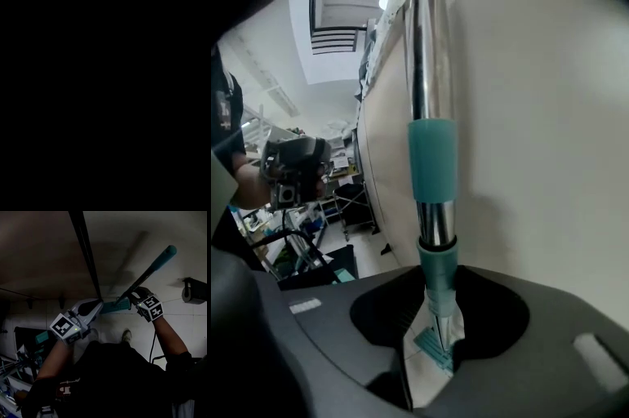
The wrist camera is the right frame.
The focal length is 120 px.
Between the matte teal sleeve at (x=432, y=159) and point (x=374, y=243), how far is it? Approx. 6.0 feet.
How far away from the viewer does the matte teal sleeve at (x=432, y=159) sit? Approx. 0.2 feet.
Distance of point (x=340, y=164) from camera < 18 feet? Yes or no? Yes.
